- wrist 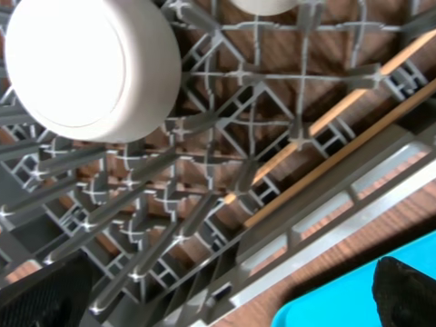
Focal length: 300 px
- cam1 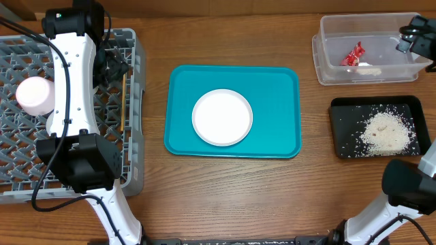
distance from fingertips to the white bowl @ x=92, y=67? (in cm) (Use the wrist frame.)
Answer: approx. 15.3 cm
